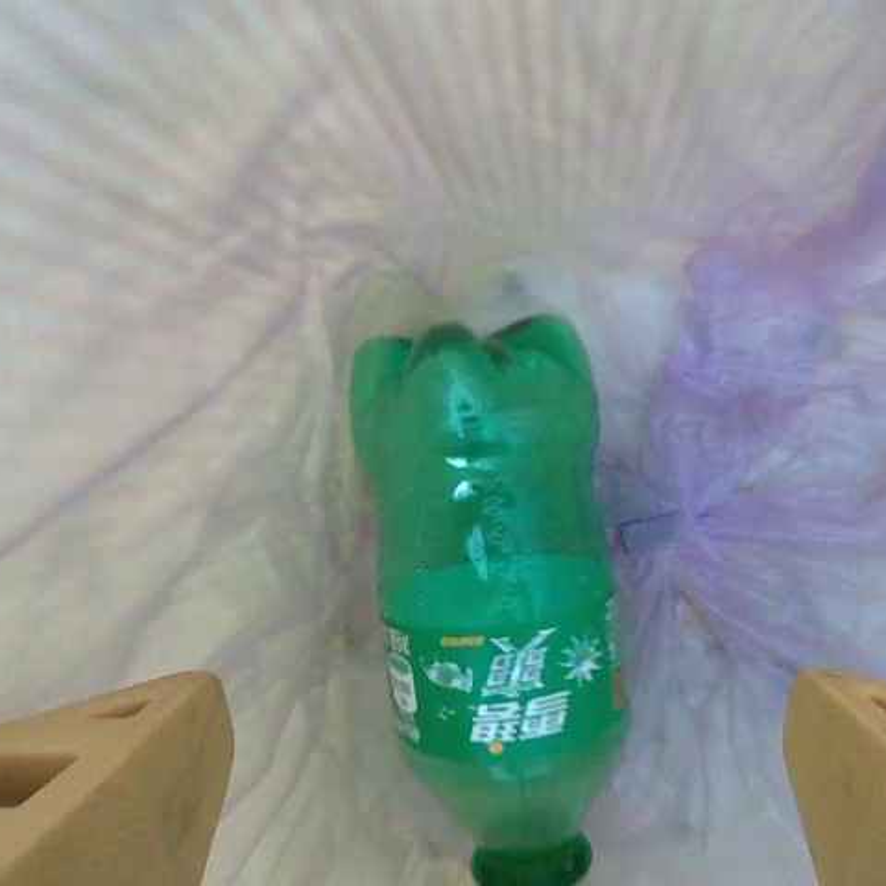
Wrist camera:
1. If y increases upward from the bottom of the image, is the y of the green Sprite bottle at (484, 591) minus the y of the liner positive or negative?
negative
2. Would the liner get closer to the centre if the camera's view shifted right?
no
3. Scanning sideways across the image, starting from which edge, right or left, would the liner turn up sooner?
left
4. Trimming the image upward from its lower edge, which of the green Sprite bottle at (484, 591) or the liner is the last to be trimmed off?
the liner
